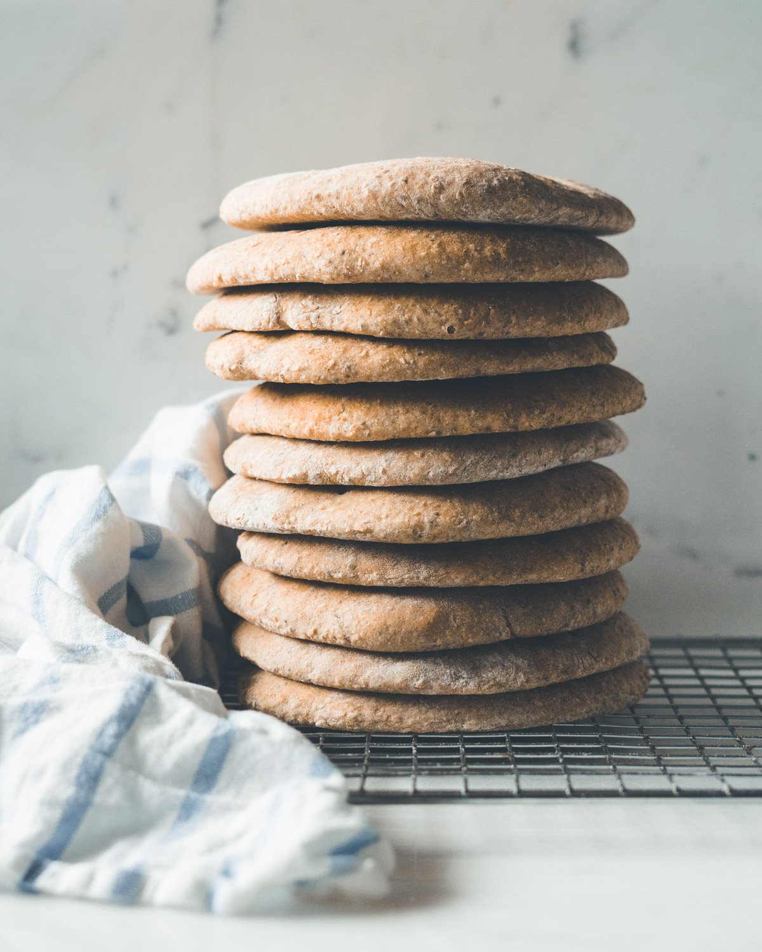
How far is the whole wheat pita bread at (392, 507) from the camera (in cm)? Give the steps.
Edges: (211, 513), (628, 497)
True span ≈ 14.7 cm
Span in pixels = sqrt((628 - 211)^2 + (513 - 497)^2) = 417 px
Focal length ≈ 1370 px
Distance from the camera = focal length * true span / span in pixels = 1370 * 14.7 / 417 = 48.3 cm
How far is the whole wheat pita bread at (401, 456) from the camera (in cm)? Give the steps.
Edges: (226, 466), (623, 448)
True span ≈ 13.9 cm
Span in pixels = sqrt((623 - 226)^2 + (466 - 448)^2) = 397 px
Distance from the camera = focal length * true span / span in pixels = 1370 * 13.9 / 397 = 48.0 cm
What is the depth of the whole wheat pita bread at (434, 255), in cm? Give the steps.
Edges: (191, 266), (617, 250)
True span ≈ 14.5 cm
Span in pixels = sqrt((617 - 191)^2 + (266 - 250)^2) = 426 px
Distance from the camera = focal length * true span / span in pixels = 1370 * 14.5 / 426 = 46.6 cm
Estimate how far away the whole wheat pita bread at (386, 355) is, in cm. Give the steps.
Edges: (206, 357), (613, 357)
True span ≈ 14.1 cm
Span in pixels = 613 - 206 = 407 px
Distance from the camera = focal length * true span / span in pixels = 1370 * 14.1 / 407 = 47.5 cm
